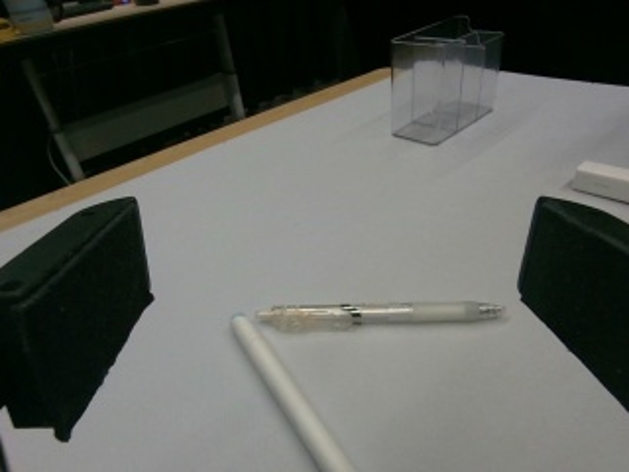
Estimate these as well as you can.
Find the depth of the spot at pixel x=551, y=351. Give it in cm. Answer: 23 cm
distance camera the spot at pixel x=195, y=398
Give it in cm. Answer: 23 cm
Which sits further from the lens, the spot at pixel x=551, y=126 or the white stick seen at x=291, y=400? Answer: the spot at pixel x=551, y=126
